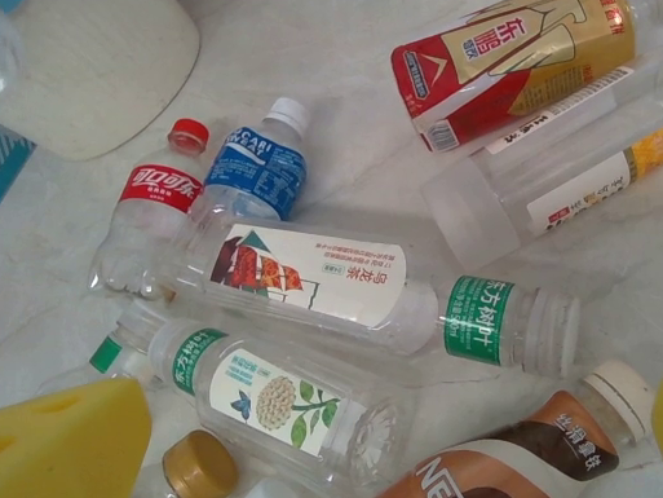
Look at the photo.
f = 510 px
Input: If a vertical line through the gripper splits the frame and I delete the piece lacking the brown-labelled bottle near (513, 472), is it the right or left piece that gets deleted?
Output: left
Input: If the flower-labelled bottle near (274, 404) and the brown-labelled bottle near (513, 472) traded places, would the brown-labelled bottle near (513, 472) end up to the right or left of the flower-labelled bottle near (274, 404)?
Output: left
